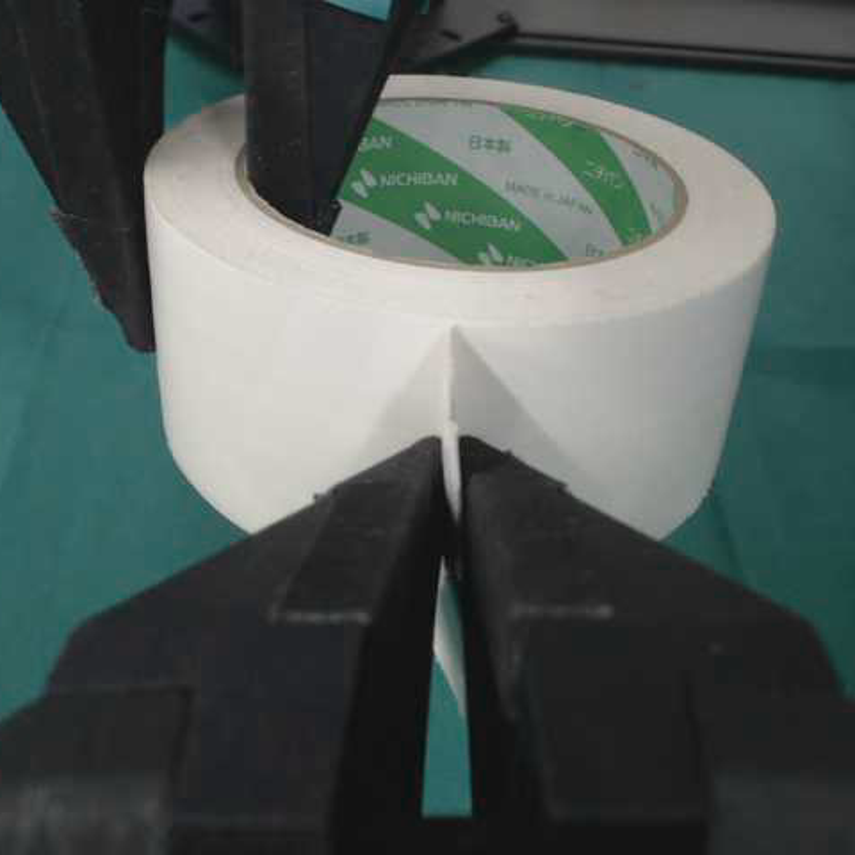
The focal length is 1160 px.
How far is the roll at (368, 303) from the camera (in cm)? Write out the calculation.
Actual span: about 9.5 cm
Edges: (154, 301), (756, 309)
Span in the image = sqrt((756 - 154)^2 + (309 - 301)^2) = 602 px
Distance from the camera = focal length * actual span / span in the image = 1160 * 9.5 / 602 = 18.3 cm
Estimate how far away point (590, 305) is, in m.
0.170
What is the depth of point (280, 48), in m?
0.161
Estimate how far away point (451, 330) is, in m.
0.165
